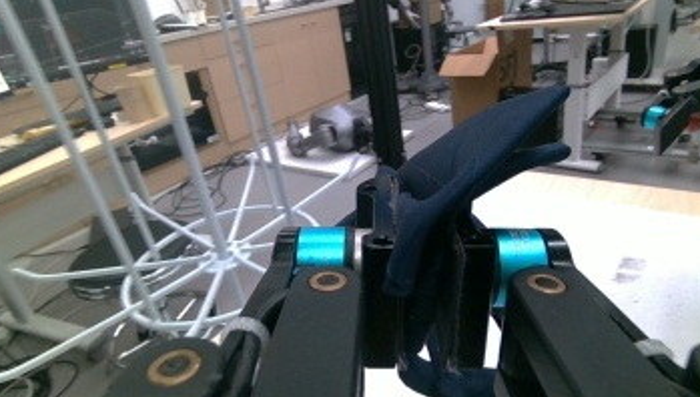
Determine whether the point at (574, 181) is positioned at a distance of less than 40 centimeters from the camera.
no
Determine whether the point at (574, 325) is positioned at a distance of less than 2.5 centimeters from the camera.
no
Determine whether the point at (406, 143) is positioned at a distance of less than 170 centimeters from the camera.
no
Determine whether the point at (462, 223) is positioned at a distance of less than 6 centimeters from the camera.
no
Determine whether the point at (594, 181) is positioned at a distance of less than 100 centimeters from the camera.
yes
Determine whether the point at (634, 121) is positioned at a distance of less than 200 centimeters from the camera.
no
